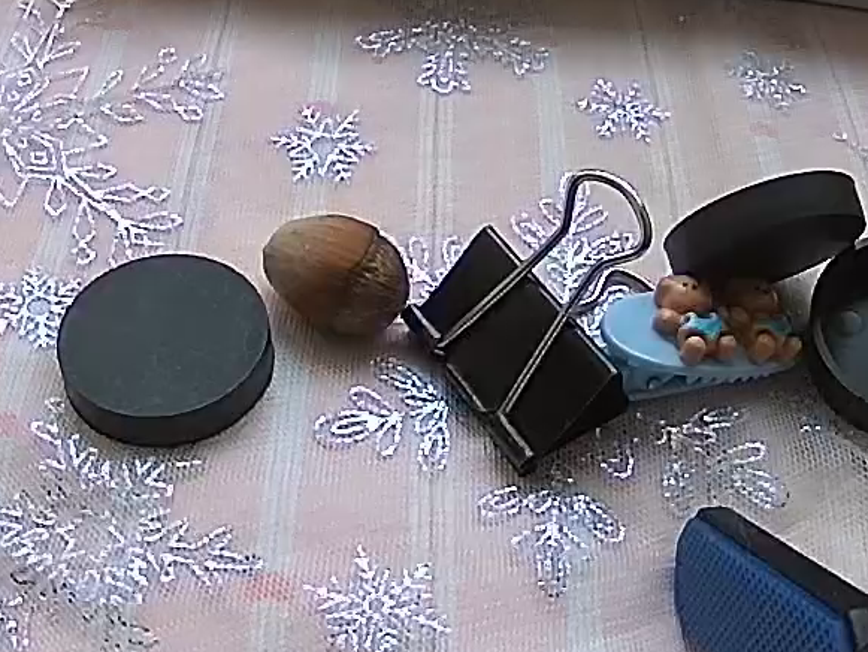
Suppose the black cap near (x=165, y=347) is pushed on its right side, camera view. Does it slide toward the black binder clip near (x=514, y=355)? no
If the image were flipped left-to-right, on which side of the black cap near (x=165, y=347) would the black binder clip be, right or left? left
